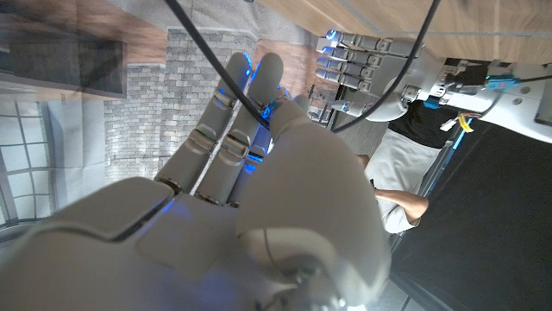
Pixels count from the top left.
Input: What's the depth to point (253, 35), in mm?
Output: About 640 millimetres
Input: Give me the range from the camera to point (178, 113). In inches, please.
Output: About 23.3 inches
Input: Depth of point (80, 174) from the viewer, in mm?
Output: About 492 millimetres
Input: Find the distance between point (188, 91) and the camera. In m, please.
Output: About 0.585 metres
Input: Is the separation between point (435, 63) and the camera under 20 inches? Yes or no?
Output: Yes
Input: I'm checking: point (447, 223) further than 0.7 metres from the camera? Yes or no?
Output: Yes
